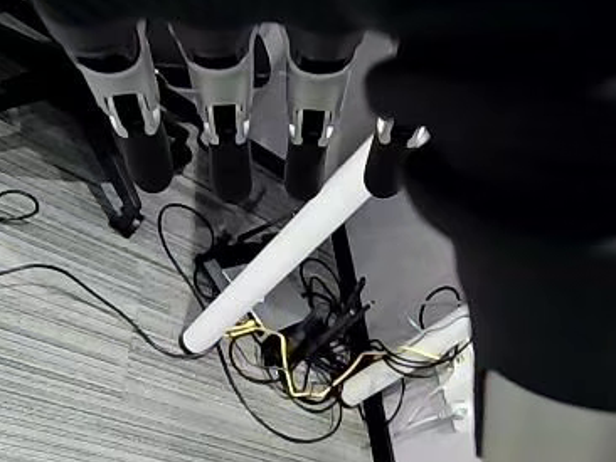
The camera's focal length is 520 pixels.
Quick one: how much further out is pixel (x=68, y=407) than pixel (x=145, y=178)?
(A) 34.5 centimetres
(B) 49.5 centimetres
(C) 70.9 centimetres
B
How far is pixel (x=303, y=318) from me, looking through this camera?
(A) 361.6 centimetres
(B) 192.9 centimetres
(C) 102.9 centimetres
(D) 677.9 centimetres
C
Guess how far pixel (x=571, y=402) is from the lens.
(A) 3.5 centimetres
(B) 6.8 centimetres
(C) 13.4 centimetres
B
How far is pixel (x=327, y=96) from where the picture was taken?
(A) 29.3 centimetres
(B) 14.4 centimetres
B
Does pixel (x=366, y=378) fall at a range of less than 220 centimetres from the camera?
(A) No
(B) Yes
B
camera to pixel (x=116, y=362) distance pls
(A) 37.4 centimetres
(B) 74.7 centimetres
(C) 149.1 centimetres
B
What's the distance between pixel (x=366, y=378) and pixel (x=116, y=362)?
(A) 71.4 centimetres
(B) 46.8 centimetres
B
